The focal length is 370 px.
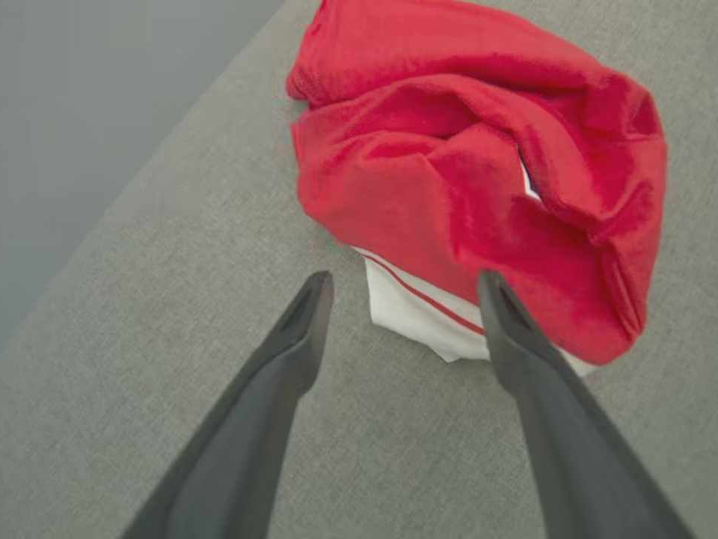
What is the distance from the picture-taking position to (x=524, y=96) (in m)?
0.157

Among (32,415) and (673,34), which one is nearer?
(673,34)

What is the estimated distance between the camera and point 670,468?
0.553 ft

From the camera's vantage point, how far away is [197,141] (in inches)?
11.36

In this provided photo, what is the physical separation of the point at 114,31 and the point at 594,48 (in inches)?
18.43

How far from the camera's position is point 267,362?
0.249 ft

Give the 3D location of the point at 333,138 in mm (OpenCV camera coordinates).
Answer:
(-12, -64, 179)

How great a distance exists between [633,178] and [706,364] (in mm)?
125

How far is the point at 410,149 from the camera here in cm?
14.8

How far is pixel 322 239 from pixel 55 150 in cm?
39.4

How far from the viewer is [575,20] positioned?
0.756 feet

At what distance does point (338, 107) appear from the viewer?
7.28 inches

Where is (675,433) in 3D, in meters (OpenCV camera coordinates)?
(0.162, 0.085, 0.171)

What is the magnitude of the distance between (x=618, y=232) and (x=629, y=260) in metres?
0.011

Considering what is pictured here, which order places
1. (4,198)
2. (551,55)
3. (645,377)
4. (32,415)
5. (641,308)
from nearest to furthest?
(641,308)
(551,55)
(645,377)
(32,415)
(4,198)

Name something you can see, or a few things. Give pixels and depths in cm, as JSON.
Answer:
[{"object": "white sleeve", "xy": [413, 318], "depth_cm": 18.9}]

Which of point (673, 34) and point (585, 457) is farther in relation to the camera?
point (673, 34)

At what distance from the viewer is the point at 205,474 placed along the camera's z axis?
58mm
